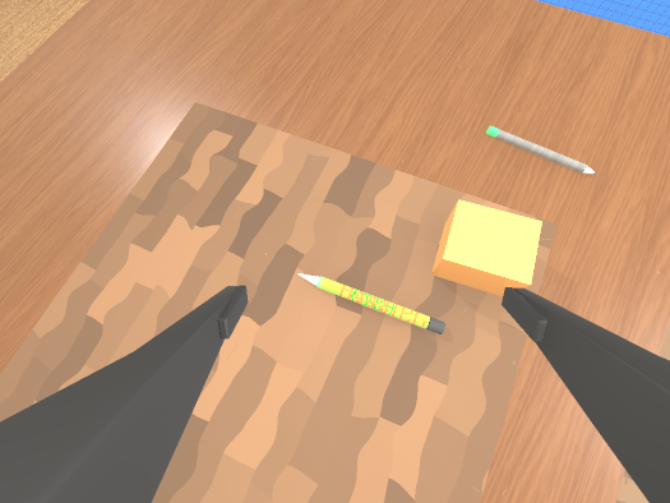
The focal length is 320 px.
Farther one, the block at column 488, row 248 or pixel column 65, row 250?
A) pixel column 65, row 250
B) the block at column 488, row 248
A
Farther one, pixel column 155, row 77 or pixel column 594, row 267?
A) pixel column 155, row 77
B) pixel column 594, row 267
A
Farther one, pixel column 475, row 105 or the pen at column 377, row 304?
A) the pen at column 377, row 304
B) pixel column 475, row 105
B
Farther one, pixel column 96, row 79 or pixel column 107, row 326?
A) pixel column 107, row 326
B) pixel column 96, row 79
B
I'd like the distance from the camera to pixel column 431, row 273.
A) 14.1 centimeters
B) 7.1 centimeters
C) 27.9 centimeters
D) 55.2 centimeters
C
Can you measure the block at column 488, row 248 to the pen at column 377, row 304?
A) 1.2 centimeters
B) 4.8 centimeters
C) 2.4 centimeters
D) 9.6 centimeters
D
